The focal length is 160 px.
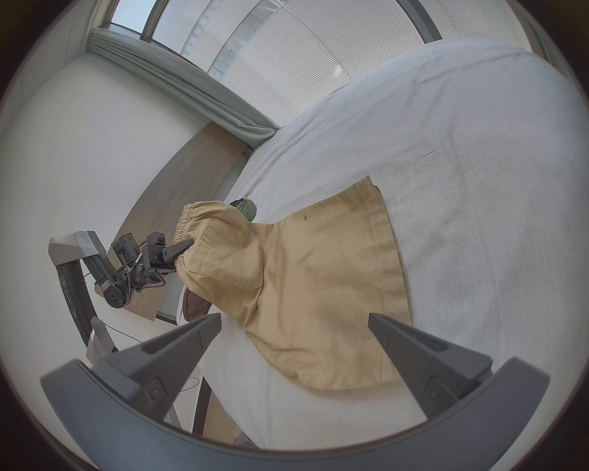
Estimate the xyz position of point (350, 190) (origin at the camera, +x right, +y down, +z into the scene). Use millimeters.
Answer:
(85, -69, 225)

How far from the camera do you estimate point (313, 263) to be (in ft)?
0.741

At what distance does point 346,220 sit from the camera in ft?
0.722

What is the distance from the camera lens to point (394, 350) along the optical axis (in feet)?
0.206

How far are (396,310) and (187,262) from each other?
0.301 meters

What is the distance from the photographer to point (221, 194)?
3.540 ft

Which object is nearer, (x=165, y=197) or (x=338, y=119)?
(x=338, y=119)

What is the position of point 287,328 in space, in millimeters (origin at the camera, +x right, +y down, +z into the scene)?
(-8, 123, 195)

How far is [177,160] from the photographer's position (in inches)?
34.51

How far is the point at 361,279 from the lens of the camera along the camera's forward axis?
0.545ft

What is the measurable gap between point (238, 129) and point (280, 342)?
1.383m

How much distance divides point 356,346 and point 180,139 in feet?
4.819

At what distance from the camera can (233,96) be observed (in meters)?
0.884

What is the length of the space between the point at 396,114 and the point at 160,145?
1350 millimetres

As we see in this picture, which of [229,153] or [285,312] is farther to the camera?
[229,153]

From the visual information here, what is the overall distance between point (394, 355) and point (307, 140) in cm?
60.2

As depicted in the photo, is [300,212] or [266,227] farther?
[266,227]

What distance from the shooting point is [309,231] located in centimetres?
26.4

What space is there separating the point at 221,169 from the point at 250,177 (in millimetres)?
503

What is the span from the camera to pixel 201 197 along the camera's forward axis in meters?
0.968

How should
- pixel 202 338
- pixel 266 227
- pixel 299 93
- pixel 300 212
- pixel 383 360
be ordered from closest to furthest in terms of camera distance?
pixel 202 338, pixel 383 360, pixel 300 212, pixel 266 227, pixel 299 93

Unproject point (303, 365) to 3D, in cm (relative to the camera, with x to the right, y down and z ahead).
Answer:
(1.1, 14.7, 15.1)

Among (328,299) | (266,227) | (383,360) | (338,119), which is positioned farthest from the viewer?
(338,119)
